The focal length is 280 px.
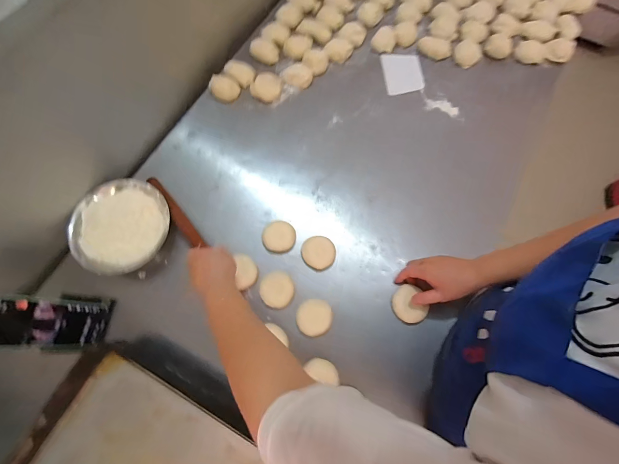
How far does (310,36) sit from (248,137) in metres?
0.34

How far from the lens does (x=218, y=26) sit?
0.69 m

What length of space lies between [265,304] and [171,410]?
229mm

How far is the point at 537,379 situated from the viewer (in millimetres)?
195

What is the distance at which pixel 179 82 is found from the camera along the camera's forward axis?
2.258ft

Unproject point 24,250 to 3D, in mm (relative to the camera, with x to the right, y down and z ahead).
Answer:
(-620, 41, 610)

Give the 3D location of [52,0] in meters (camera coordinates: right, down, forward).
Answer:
(-0.460, -0.414, 0.501)

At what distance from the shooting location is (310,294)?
1.856 ft

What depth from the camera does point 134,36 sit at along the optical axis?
587mm

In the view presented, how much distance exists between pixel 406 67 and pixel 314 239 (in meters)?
0.53

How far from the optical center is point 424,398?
19.30 inches

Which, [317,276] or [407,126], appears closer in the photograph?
[317,276]

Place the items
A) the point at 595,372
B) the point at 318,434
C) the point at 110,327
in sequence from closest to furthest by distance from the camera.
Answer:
1. the point at 595,372
2. the point at 318,434
3. the point at 110,327

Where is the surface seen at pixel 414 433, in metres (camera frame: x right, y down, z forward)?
(0.081, 0.155, 0.216)

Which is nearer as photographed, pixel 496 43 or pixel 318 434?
pixel 318 434

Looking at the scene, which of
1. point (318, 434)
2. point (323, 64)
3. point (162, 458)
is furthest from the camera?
point (323, 64)

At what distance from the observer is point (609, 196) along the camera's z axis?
1382 mm

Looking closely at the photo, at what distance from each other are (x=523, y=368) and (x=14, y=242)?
0.89 meters

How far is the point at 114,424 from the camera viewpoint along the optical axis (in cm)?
45.6

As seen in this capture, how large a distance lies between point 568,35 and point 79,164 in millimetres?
1309

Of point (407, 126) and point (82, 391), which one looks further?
point (407, 126)

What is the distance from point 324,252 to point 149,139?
55.9 centimetres

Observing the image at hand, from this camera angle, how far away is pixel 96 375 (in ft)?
1.56
